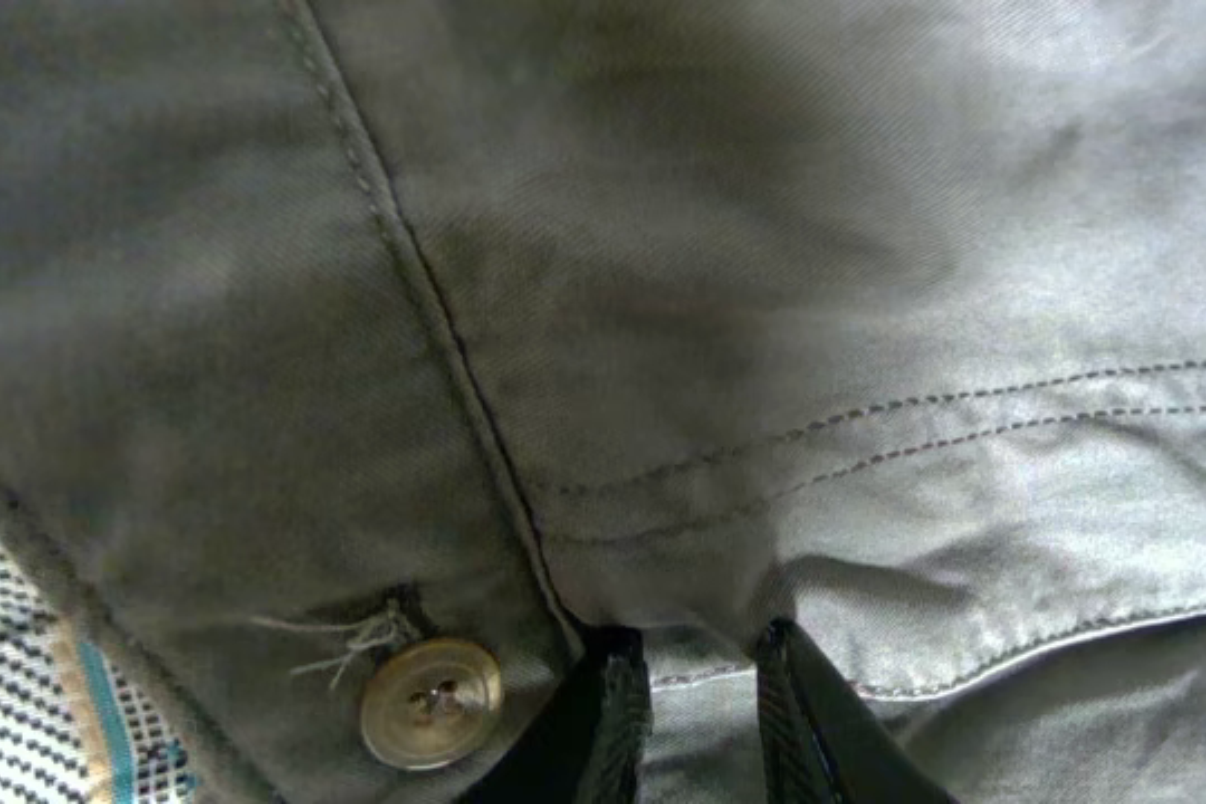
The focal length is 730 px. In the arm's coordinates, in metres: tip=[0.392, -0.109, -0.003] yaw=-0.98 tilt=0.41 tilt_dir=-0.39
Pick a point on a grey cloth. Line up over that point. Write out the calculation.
Grey cloth: at (684, 320)
Spot straight below the gripper: (685, 639)
Gap right in the image ~ 0.002 m
Gap up in the image ~ 0.043 m
Image right, in the arm's axes = (cos(yaw), sin(yaw)) = (cos(-0.98), sin(-0.98)) = (0.557, -0.830)
Image up, in the arm's axes = (-sin(yaw), cos(yaw)) = (0.830, 0.557)
Move = gap right * image right + gap up * image up = 0.002 * (0.557, -0.830) + 0.043 * (0.830, 0.557) = (0.037, 0.022) m
Target = tip + move = (0.392, -0.109) + (0.037, 0.022) = (0.429, -0.087) m
Length of the move = sqrt(0.037**2 + 0.022**2) = 0.043 m
Lined up already (within 0.02 m)? 0.043 >= 0.02, so no
